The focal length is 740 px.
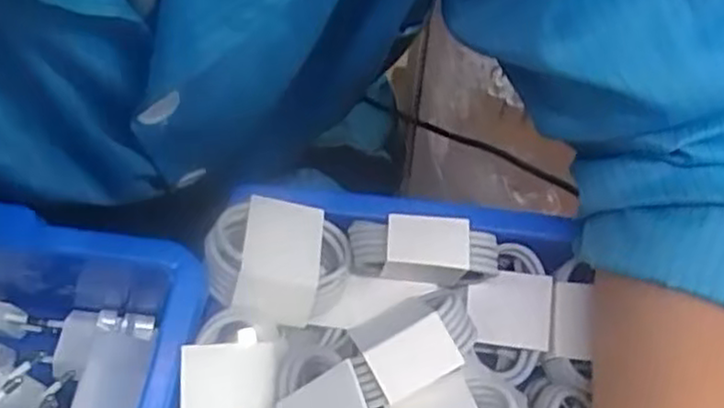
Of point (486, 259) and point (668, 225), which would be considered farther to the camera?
point (486, 259)

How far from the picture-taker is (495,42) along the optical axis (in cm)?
29.9

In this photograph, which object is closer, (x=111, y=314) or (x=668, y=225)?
(x=668, y=225)

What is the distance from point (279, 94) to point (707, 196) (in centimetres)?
19.2

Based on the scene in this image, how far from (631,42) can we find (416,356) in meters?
0.15

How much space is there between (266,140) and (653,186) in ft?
0.66

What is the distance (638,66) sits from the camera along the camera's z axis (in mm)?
274

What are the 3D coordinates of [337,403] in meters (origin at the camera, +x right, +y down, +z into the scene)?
(-0.009, 0.076, 0.281)

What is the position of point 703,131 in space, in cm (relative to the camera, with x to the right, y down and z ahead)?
(13.1, -2.8, 28.2)

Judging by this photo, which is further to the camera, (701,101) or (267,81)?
(267,81)

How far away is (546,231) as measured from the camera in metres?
0.35

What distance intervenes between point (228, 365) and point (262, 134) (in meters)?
0.14

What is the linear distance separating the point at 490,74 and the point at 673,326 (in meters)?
0.62

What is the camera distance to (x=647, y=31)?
272 mm

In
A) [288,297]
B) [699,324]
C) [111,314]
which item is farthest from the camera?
[111,314]

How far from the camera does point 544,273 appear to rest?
347mm

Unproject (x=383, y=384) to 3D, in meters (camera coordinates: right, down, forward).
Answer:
(0.009, 0.073, 0.297)

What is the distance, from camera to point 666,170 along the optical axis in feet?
0.96

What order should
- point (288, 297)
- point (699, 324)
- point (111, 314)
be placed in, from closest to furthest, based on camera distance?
1. point (699, 324)
2. point (288, 297)
3. point (111, 314)

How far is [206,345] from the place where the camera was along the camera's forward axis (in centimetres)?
29.7

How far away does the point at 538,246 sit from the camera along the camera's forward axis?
353 millimetres

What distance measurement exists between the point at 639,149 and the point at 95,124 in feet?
0.73

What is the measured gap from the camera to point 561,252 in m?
0.35
